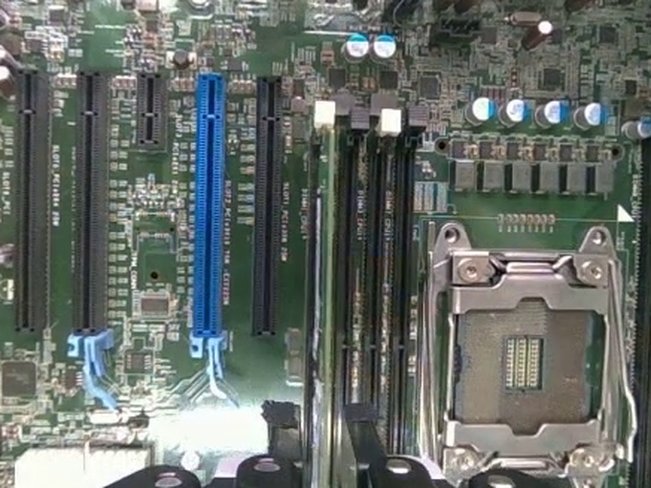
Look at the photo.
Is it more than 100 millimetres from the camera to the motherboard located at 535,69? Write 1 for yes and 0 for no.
1

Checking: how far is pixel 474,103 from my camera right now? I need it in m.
0.210

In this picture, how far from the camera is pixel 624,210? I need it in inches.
8.9

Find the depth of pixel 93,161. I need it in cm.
19.7

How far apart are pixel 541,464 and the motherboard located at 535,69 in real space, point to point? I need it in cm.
14.7

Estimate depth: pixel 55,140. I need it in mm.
201

